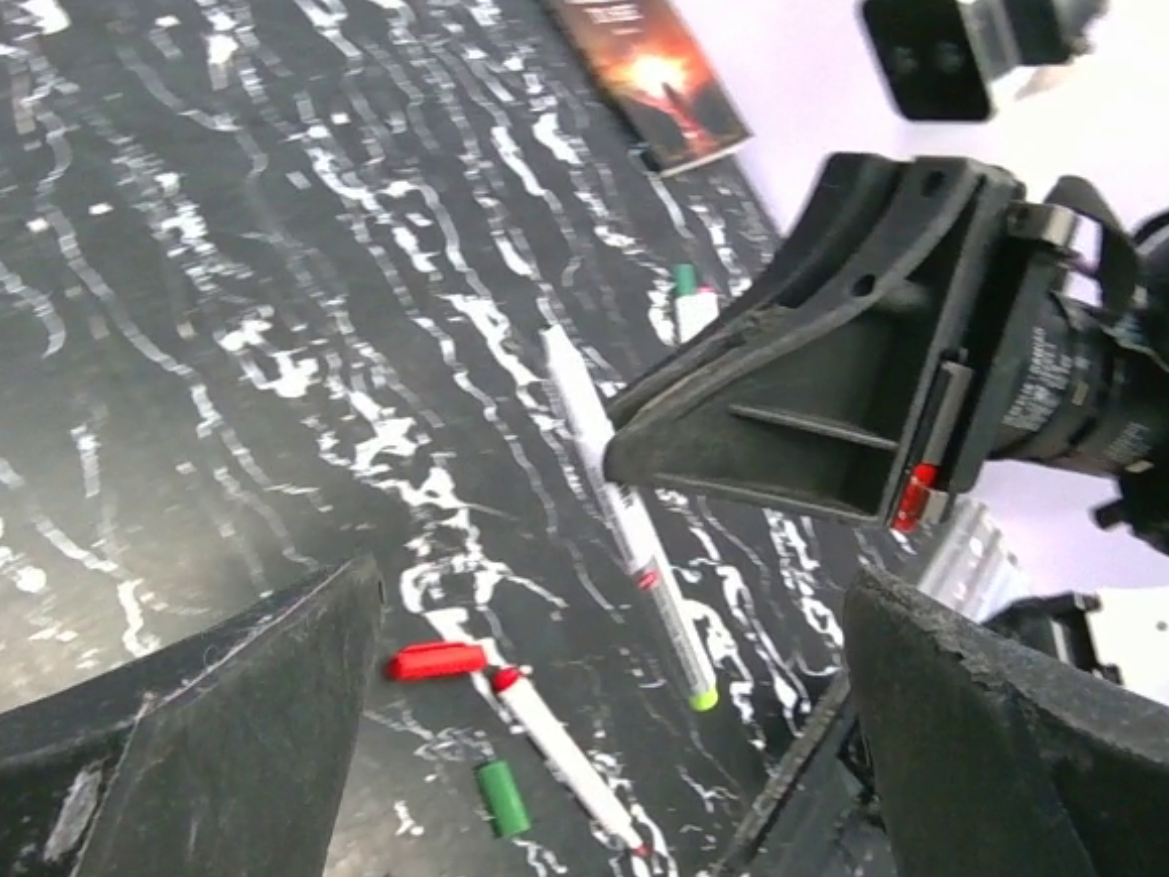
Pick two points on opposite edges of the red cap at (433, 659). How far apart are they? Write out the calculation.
Physical size ≈ 4.4 cm
Endpoints: (388, 665), (484, 653)
Size in pixels = √((484 - 388)² + (665 - 653)²) = 97 px
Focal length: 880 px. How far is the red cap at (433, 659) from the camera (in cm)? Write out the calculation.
Depth = focal length · physical size / size in pixels = 880 · 4.4 / 97 = 39.9 cm
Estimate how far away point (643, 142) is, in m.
0.67
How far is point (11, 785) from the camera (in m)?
0.06
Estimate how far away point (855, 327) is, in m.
0.23
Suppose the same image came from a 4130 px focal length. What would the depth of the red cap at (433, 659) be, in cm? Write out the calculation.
Depth = focal length · physical size / size in pixels = 4130 · 4.4 / 97 = 187.3 cm
